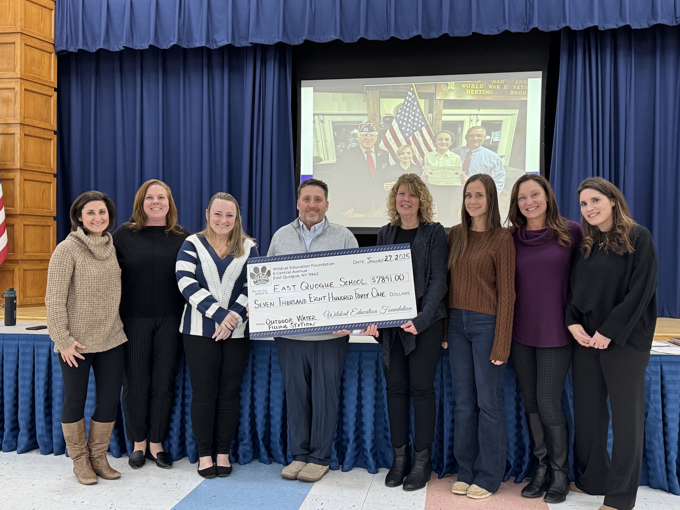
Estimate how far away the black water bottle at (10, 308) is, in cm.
293.2
